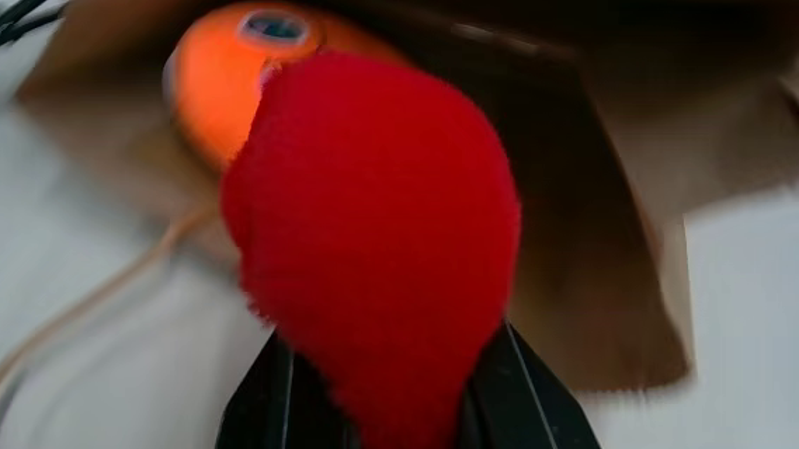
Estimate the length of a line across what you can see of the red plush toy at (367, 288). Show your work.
Actual size ~ 3.2 cm
Edge pixels: (239, 246), (495, 330)
Apparent size = sqrt((495 - 239)**2 + (330 - 246)**2) = 269 px
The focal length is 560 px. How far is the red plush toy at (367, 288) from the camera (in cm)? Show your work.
Distance from the camera = focal length * actual size / apparent size = 560 * 3.2 / 269 = 6.7 cm
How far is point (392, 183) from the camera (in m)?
0.061
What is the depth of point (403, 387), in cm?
6.1
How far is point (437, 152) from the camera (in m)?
0.064
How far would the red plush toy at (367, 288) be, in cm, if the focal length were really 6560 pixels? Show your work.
Distance from the camera = focal length * actual size / apparent size = 6560 * 3.2 / 269 = 78.0 cm
